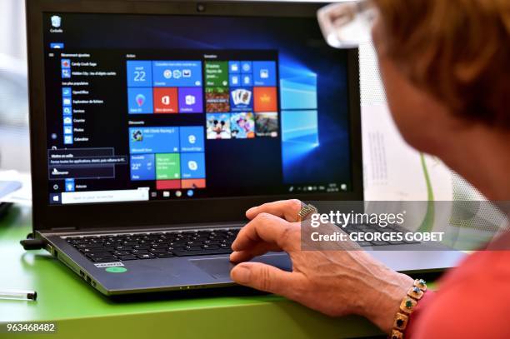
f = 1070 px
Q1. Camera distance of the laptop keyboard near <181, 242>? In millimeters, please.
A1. 1056 millimeters.

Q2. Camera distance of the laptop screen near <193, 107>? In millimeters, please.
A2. 1168 millimeters.

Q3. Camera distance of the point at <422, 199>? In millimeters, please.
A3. 1194 millimeters.

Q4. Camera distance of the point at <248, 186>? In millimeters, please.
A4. 1192 millimeters.

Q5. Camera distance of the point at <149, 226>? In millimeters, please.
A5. 1153 millimeters.

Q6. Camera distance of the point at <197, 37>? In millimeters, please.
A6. 1179 millimeters.

